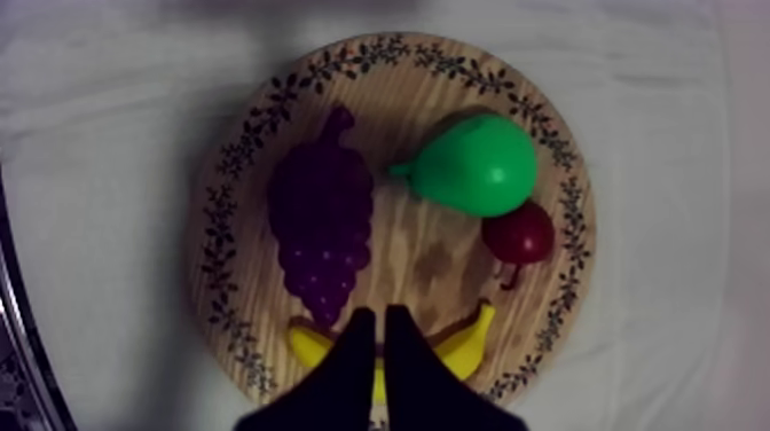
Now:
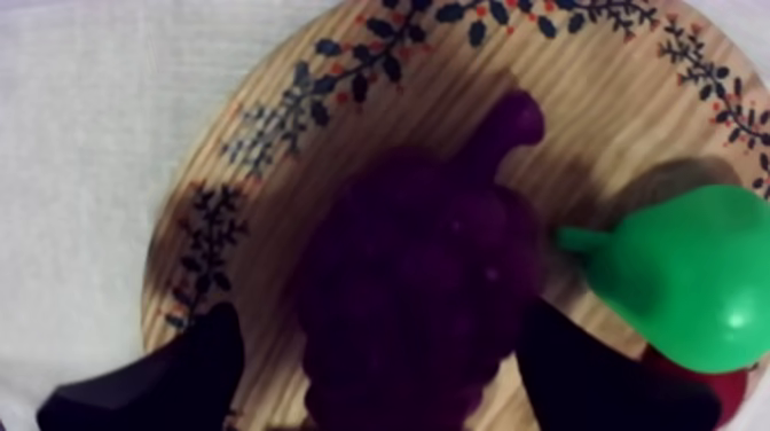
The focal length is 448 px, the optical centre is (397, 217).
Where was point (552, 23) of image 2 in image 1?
[353, 71]
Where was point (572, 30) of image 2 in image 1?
[364, 71]
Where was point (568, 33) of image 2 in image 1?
[362, 73]
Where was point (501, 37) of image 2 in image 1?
[330, 86]
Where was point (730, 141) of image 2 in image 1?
[480, 94]
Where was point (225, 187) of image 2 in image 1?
[222, 186]
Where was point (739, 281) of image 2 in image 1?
[479, 154]
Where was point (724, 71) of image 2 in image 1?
[462, 59]
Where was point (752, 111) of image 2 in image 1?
[490, 73]
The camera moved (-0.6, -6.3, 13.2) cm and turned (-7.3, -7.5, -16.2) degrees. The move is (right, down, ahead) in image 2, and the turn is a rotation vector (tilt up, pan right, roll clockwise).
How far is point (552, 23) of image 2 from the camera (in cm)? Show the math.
In image 1: (353, 71)
Lens distortion: too large to triangulate
Estimated depth ≈ 11.4 cm
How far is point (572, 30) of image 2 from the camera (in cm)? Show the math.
In image 1: (364, 71)
Lens distortion: too large to triangulate
Estimated depth ≈ 11.4 cm
